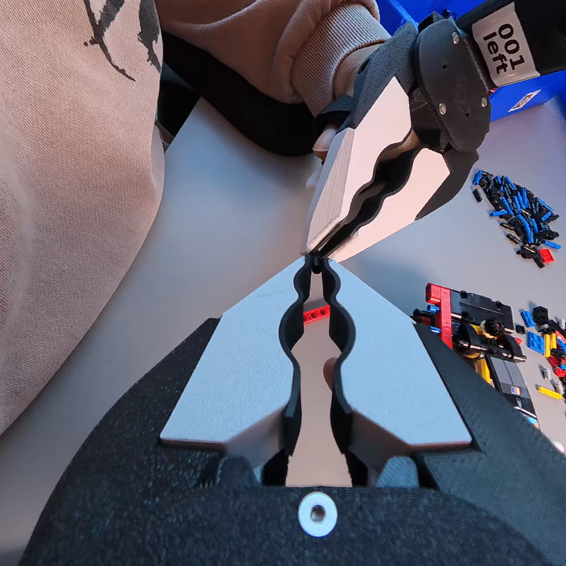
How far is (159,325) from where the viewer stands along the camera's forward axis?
21.5 centimetres

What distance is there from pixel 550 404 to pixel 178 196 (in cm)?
36.0

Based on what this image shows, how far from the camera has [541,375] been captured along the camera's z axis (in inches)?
10.49

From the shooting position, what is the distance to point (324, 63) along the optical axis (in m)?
0.24

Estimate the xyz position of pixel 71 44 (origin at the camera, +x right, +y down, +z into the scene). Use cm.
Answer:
(-9.7, -11.1, 16.7)

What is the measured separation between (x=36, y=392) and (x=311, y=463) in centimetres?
15.6

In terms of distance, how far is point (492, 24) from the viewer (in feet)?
0.53

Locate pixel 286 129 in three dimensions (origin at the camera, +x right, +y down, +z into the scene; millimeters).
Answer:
(6, -136, 293)

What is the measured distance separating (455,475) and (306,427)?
166 mm

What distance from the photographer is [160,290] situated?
0.23 m

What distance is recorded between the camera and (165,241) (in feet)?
0.79

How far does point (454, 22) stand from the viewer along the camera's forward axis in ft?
0.57

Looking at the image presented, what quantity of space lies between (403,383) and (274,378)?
3.1 cm

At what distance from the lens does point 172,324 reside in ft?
0.71

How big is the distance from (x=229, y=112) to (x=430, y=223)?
0.21 metres

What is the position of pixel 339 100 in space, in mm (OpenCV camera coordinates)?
(34, -104, 185)

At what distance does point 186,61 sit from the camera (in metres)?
0.30

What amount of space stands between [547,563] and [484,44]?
0.23 metres
